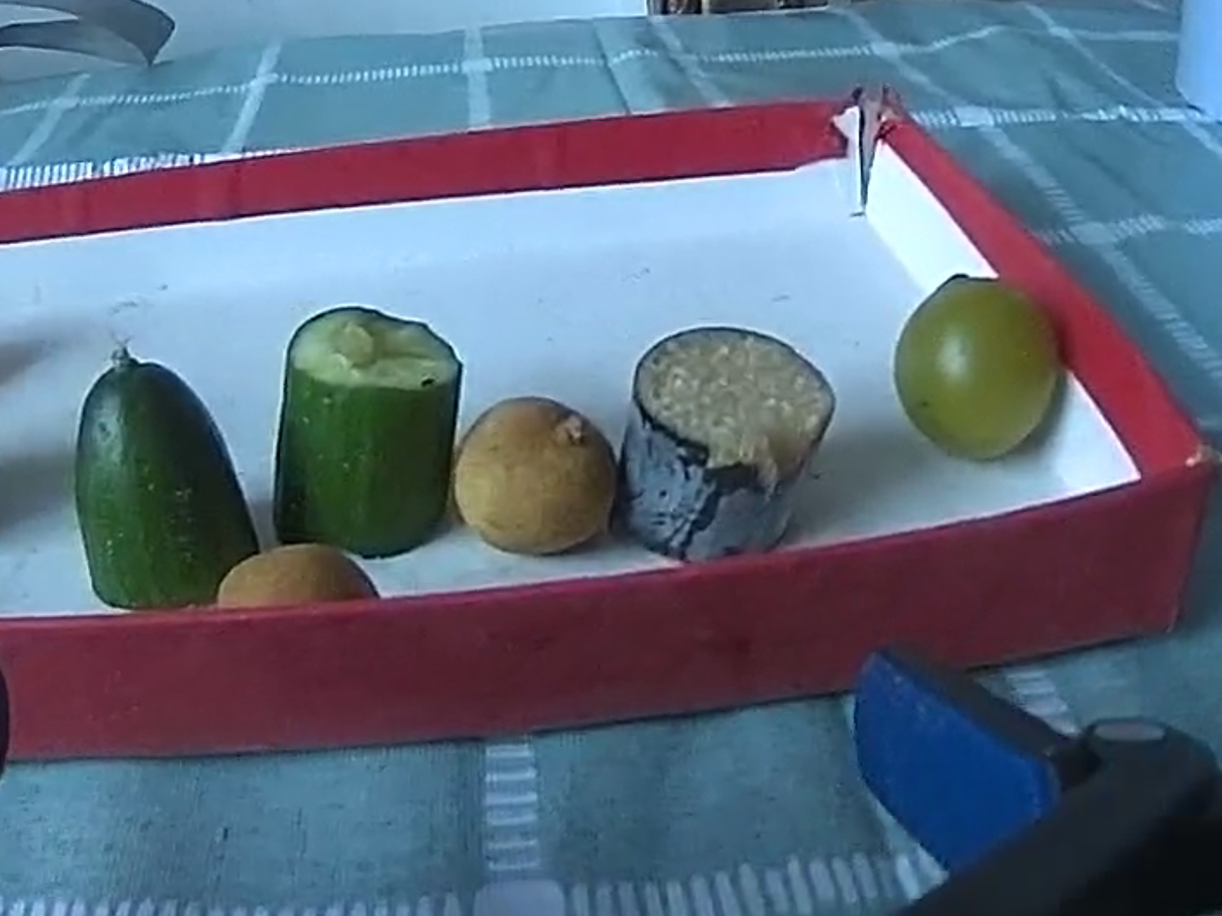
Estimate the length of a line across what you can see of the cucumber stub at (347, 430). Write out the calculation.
Actual size ≈ 3.3 cm
Edge pixels: (279, 423), (456, 442)
Apparent size = √((456 − 279)² + (442 − 423)²) = 178 px
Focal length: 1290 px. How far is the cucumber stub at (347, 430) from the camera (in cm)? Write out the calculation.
Depth = focal length × actual size / apparent size = 1290 × 3.3 / 178 = 23.9 cm
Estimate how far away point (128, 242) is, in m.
0.354
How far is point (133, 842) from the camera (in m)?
0.184
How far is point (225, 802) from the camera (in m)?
0.190
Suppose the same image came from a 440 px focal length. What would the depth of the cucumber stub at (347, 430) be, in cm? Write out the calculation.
Depth = focal length × actual size / apparent size = 440 × 3.3 / 178 = 8.2 cm
